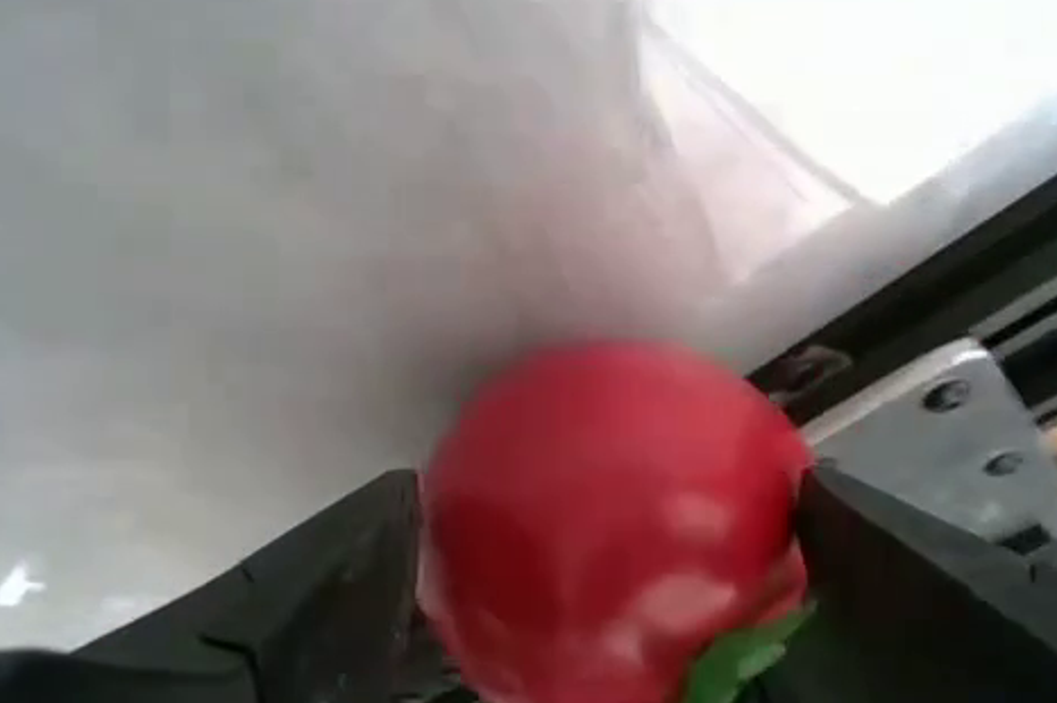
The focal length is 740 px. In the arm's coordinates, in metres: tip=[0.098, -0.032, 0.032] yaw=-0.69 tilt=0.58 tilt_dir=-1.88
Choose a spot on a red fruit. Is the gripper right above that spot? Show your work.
Red fruit: at (613, 536)
Going straight down, the gripper lands at: (550, 306)
Error right in the image ≈ -0.004 m
Error up in the image ≈ 0.007 m (measured parallel to the ground, though from here the point appears below the landing spot)
Image right, in the arm's axes = (cos(yaw), sin(yaw)) = (cos(-0.69), sin(-0.69)) = (0.771, -0.637)
Image up, in the arm's axes = (-sin(yaw), cos(yaw)) = (0.637, 0.771)
Move = error right × image right + error up × image up = -0.004 × (0.771, -0.637) + 0.007 × (0.637, 0.771) = (0.001, 0.008) m
Goal = tip + move = (0.098, -0.032) + (0.001, 0.008) = (0.099, -0.024) m
Distance to move = √(0.001² + 0.008²) = 0.008 m
Lined up (within 0.02 m)? 0.008 < 0.02, so yes
